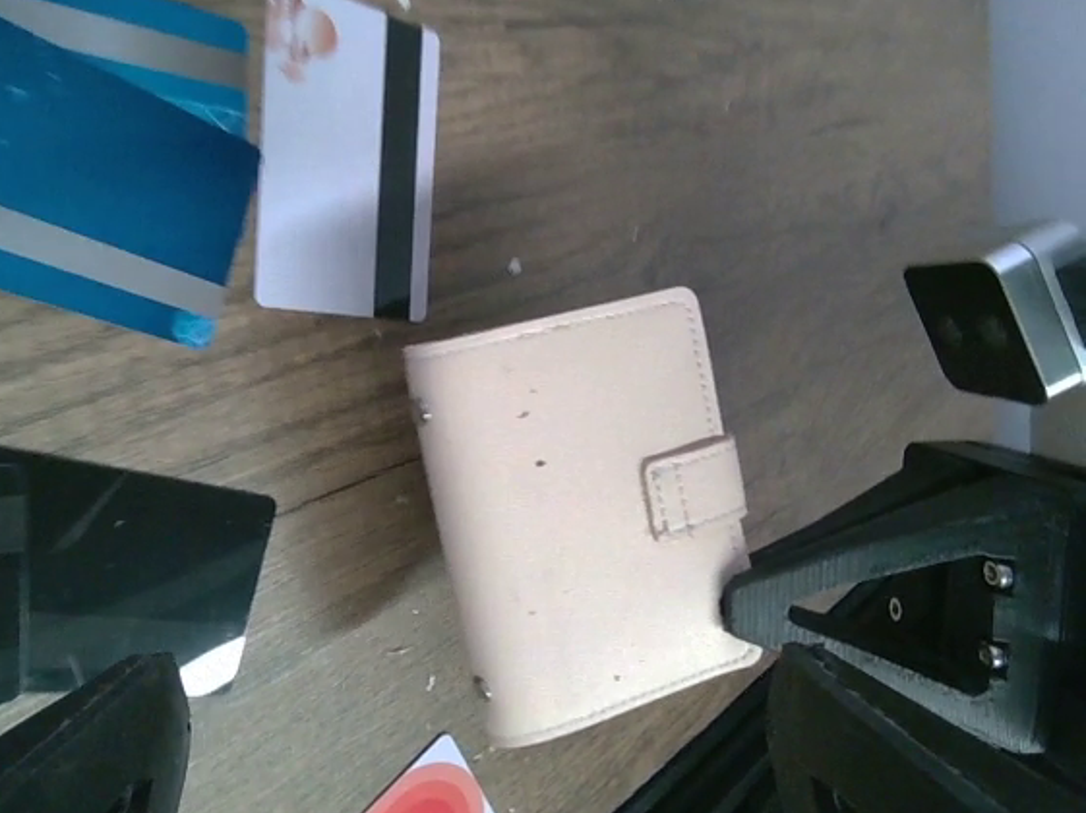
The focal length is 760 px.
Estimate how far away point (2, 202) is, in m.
0.159
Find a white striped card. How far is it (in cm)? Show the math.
Location: (341, 142)
Endpoints: (341, 313), (353, 0)
Span in pixels = √((353 - 341)² + (313 - 0)²) = 313 px
True span ≈ 8.6 cm
Depth = focal length × true span / span in pixels = 760 × 8.6 / 313 = 20.9 cm
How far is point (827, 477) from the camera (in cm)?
39.9
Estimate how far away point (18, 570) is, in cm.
16.8
